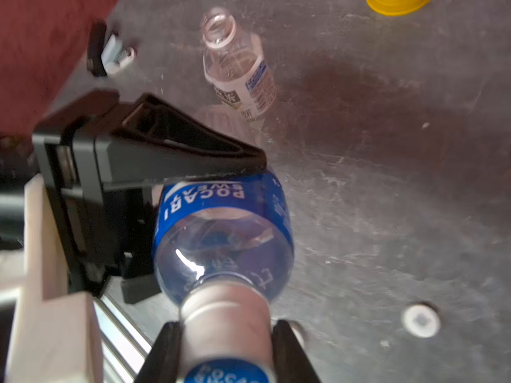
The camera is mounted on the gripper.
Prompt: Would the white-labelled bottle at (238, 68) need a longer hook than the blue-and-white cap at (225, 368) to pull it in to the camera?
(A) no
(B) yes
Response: (B) yes

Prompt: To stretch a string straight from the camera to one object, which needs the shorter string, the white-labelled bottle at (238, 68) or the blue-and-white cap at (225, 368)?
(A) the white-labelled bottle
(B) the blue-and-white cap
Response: (B) the blue-and-white cap

